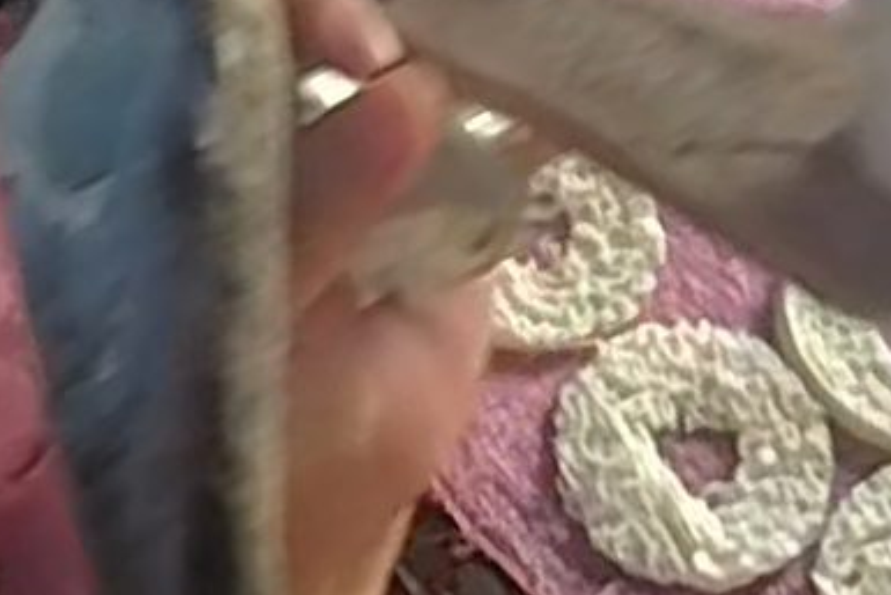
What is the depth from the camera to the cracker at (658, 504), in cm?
52.1
